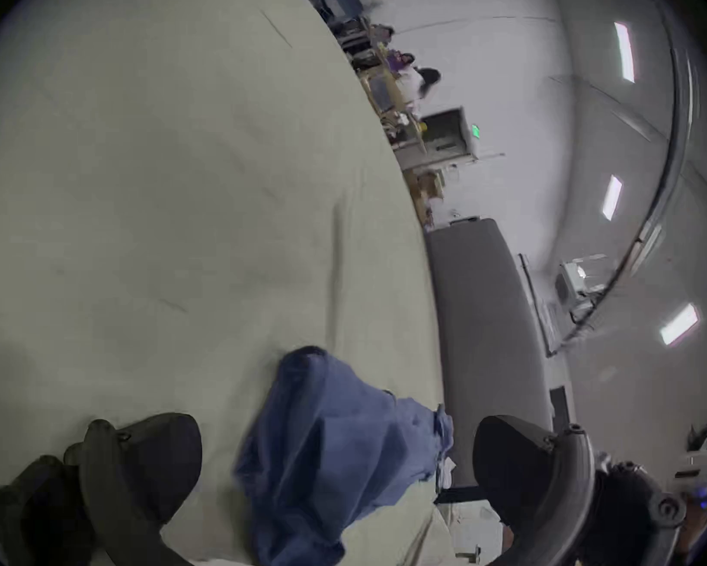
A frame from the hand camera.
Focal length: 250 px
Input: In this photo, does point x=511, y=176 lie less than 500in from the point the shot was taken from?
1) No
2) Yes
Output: 2
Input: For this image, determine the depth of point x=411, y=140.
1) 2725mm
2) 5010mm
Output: 1
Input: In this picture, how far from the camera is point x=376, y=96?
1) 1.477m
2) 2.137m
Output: 2
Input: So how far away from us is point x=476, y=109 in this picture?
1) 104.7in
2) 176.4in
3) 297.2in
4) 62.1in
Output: 2
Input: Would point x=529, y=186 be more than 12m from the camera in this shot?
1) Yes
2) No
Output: 2
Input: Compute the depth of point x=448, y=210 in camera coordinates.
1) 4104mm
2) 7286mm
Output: 2
